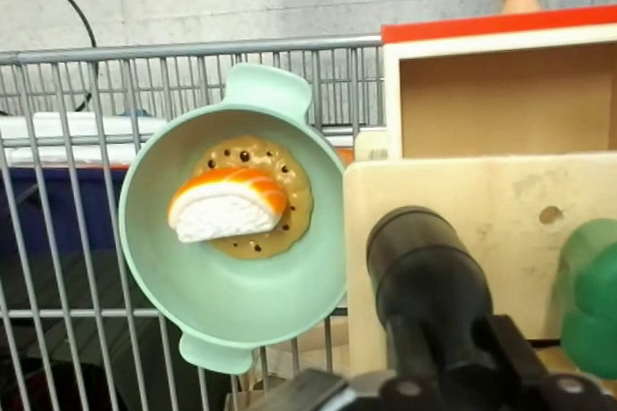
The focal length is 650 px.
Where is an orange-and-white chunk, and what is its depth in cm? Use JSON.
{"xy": [230, 209], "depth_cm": 31.4}
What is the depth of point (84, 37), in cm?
103.5
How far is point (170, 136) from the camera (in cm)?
30.8
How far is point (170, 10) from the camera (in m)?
1.01
